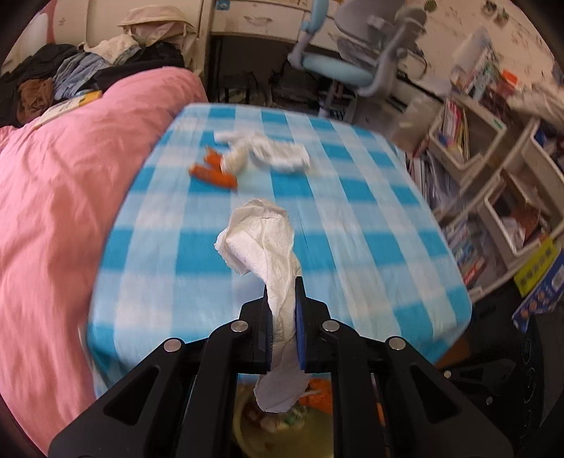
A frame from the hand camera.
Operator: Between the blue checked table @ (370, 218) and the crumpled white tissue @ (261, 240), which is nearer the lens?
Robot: the crumpled white tissue
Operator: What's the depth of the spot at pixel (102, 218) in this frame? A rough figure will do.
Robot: 189 millimeters
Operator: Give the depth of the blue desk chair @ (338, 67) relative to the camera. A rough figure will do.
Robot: 598 millimeters
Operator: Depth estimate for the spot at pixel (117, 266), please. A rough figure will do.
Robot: 171 millimeters
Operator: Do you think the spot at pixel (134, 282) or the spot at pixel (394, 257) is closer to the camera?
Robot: the spot at pixel (134, 282)
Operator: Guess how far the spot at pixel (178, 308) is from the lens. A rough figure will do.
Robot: 167 millimeters
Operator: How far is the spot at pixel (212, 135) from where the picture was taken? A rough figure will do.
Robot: 340 millimeters
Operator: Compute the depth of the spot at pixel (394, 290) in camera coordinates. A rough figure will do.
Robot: 225 millimeters
